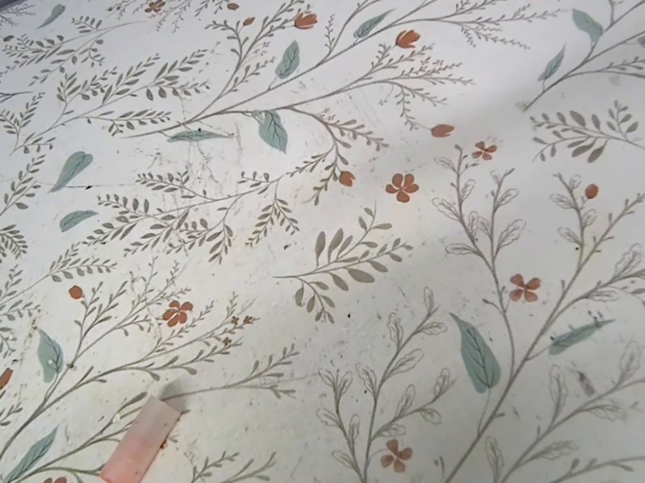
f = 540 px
Hey, which is nearer the camera, pixel (619, 255) or pixel (152, 130)?
[A] pixel (152, 130)
[B] pixel (619, 255)
Answer: B
How far off is pixel (99, 418) from whoever took this picture?
[A] 0.420 m
[B] 0.097 m
[C] 0.158 m
[D] 0.257 m
Answer: D
Given 0.13 m, is pixel (399, 435) nearer the camera than that?
[A] Yes
[B] No
Answer: B
Depth difference? pixel (183, 95) vs. pixel (168, 210).
[A] 0.076 m
[B] 0.047 m
[C] 0.029 m
Answer: B
Tell me how far into the scene pixel (569, 13) sits, measured from the camera.
[A] 0.306 m
[B] 0.177 m
[C] 0.528 m
Answer: A
Could you work out the distance between pixel (399, 435) and pixel (619, 255)?
[A] 0.231 m
[B] 0.120 m
Answer: B
